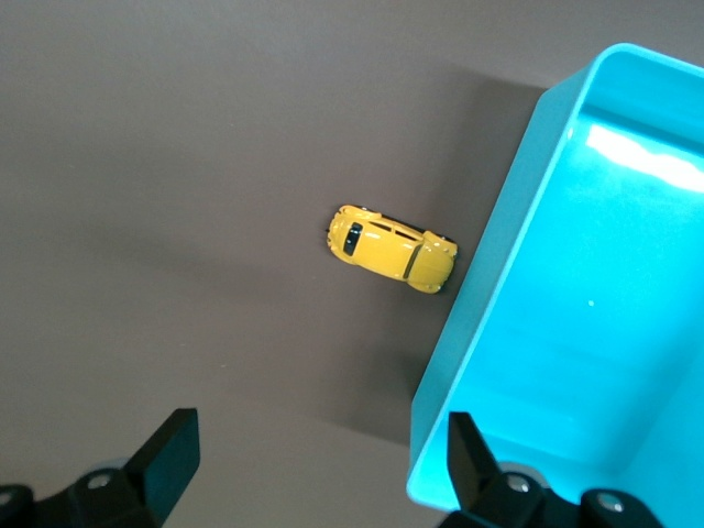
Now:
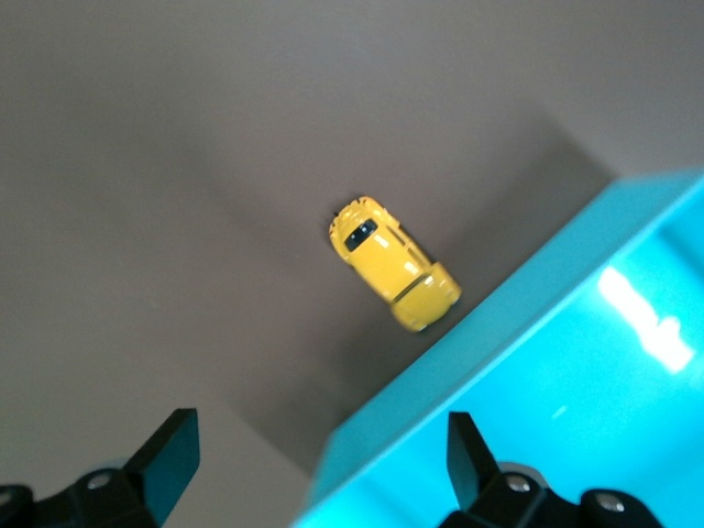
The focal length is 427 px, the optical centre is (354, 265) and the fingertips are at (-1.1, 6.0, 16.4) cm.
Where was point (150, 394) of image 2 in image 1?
[247, 432]
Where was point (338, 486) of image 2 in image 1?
[422, 447]
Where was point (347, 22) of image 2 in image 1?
[267, 76]
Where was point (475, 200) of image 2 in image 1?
[435, 167]
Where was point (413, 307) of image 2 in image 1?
[421, 276]
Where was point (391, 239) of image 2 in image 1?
[378, 230]
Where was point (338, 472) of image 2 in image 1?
[421, 435]
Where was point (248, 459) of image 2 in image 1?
[350, 454]
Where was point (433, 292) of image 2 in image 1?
[433, 254]
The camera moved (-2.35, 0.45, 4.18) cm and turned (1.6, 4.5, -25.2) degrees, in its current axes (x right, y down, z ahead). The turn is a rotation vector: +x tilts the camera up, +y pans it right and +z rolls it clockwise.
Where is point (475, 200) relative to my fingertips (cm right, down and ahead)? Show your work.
Match in image 1: (435, 167)
Lens distortion: small
Without the rotation = (435, 167) rotated by (-1.6, -4.5, 25.2) degrees = (432, 216)
Shift in x = 432 − 475 = -43 px
Pixels from centre = 432 − 354 = 78 px
Depth = (focal length × move right − pixels from centre × move ahead) ÷ shift = (427 × (-2.35) − 78 × 4.18) ÷ (-43) = (-1003.45 − 326.04) ÷ (-43) = -1329.49 ÷ (-43) = 30.9 cm
Right of the camera = (x − centre x) × depth ÷ focal length = (475 − 354) × 30.9 ÷ 427 = 8.8 cm
Down from the camera = (y − centre y) × depth ÷ focal length = (200 − 265) × 30.9 ÷ 427 = -4.7 cm
Offset = (right, down, depth) − fingertips = (8.8, -4.7, 30.9) − (-1.1, 6.0, 16.4) = (9.9, -10.7, 14.5) cm
Is that point where the fingertips would close? no
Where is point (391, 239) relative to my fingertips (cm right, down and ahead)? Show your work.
Match in image 1: (378, 230)
Lens distortion: small
Without the rotation = (378, 230) rotated by (-1.6, -4.5, 25.2) degrees = (355, 248)
Shift in x = 355 − 391 = -36 px
Pixels from centre = 355 − 354 = 1 px
Depth = (focal length × move right − pixels from centre × move ahead) ÷ shift = (427 × (-2.35) − 1 × 4.18) ÷ (-36) = (-1003.45 − 4.18) ÷ (-36) = -1007.63 ÷ (-36) = 28.0 cm
Right of the camera = (x − centre x) × depth ÷ focal length = (391 − 354) × 28.0 ÷ 427 = 2.4 cm
Down from the camera = (y − centre y) × depth ÷ focal length = (239 − 265) × 28.0 ÷ 427 = -1.7 cm
Offset = (right, down, depth) − fingertips = (2.4, -1.7, 28.0) − (-1.1, 6.0, 16.4) = (3.5, -7.7, 11.6) cm
Is that point where the fingertips would close? no
